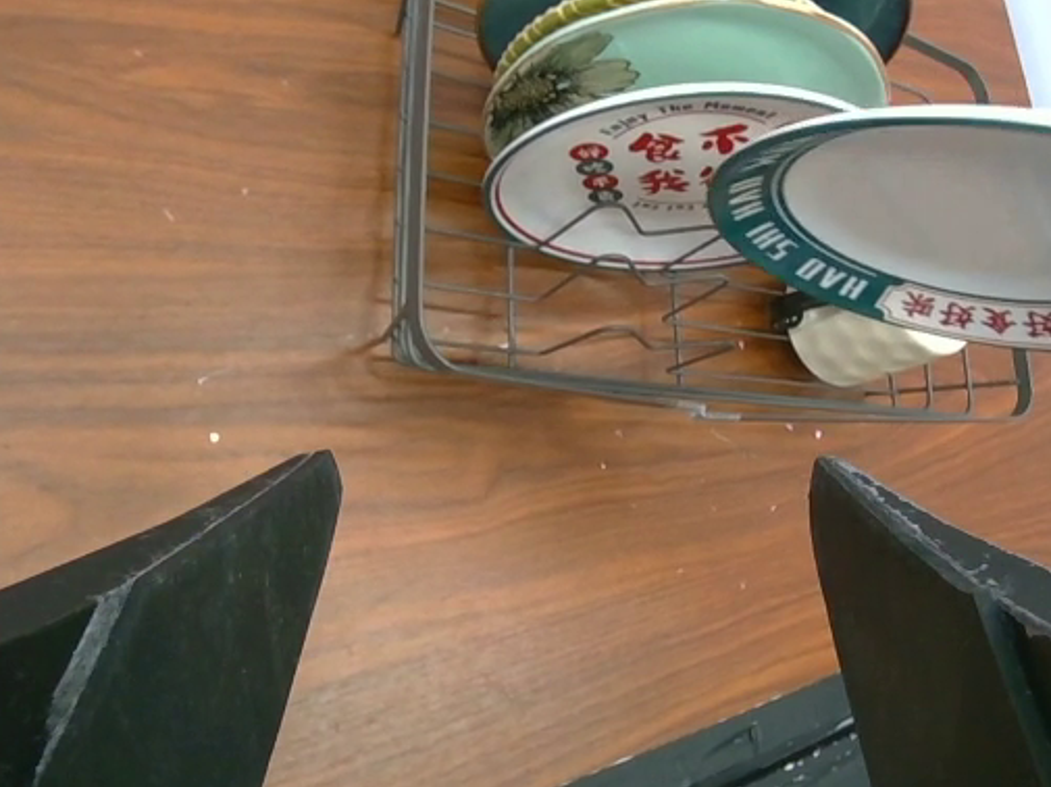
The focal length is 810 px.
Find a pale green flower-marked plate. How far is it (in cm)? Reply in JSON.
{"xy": [700, 34], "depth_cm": 34.3}
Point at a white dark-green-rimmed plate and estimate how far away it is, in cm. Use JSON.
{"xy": [956, 221], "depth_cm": 31.0}
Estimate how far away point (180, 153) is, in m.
0.372
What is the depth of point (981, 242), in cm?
31.5
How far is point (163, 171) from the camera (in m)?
0.366
